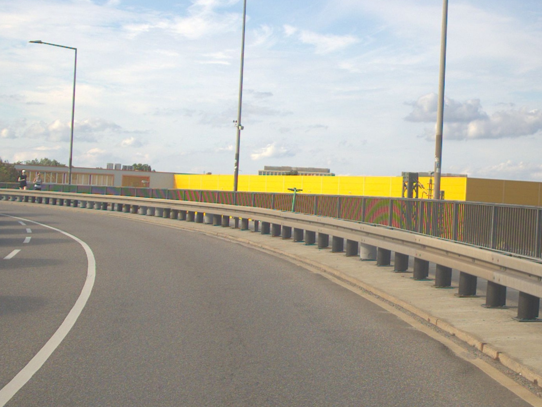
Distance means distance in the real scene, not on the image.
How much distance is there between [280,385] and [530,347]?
2765 millimetres

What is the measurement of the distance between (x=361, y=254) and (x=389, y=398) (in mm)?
14536

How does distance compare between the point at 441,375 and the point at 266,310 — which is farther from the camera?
the point at 266,310

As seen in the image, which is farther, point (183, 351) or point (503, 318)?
point (503, 318)

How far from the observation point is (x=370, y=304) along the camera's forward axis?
1620 cm

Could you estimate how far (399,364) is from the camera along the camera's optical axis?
444 inches

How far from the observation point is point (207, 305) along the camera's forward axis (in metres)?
15.9

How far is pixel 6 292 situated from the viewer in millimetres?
17267

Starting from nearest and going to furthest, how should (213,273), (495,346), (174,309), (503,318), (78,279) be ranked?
(495,346) → (503,318) → (174,309) → (78,279) → (213,273)

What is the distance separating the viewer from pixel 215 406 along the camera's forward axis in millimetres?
8914

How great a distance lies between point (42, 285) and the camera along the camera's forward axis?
60.9ft

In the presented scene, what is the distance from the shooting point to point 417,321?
14.3 metres

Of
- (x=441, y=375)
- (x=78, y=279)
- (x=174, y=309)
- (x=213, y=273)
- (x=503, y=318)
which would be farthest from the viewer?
(x=213, y=273)

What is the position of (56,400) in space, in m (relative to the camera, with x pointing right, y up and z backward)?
(-1.45, -1.33, -9.14)

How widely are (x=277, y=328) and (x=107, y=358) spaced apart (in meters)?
2.74

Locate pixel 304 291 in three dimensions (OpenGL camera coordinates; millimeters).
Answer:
(451, -1174, -18087)

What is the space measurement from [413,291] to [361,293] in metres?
0.69

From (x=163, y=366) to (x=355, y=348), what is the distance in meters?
2.02

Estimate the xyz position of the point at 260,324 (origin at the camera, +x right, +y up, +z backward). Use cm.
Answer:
(-11, -124, -1391)

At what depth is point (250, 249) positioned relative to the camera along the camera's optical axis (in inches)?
1081

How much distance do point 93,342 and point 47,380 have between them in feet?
7.59

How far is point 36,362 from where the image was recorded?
10910 mm
